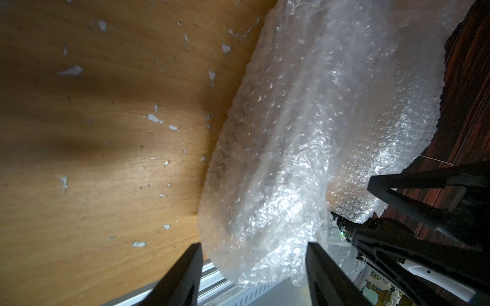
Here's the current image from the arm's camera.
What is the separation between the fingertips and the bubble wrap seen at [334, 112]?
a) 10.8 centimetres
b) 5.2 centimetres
a
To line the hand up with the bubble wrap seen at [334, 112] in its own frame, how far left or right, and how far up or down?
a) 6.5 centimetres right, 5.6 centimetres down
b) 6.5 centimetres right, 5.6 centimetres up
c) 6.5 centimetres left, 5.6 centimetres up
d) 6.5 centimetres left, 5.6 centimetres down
b
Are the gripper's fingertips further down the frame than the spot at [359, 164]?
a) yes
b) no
a
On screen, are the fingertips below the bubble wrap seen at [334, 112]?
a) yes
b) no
a
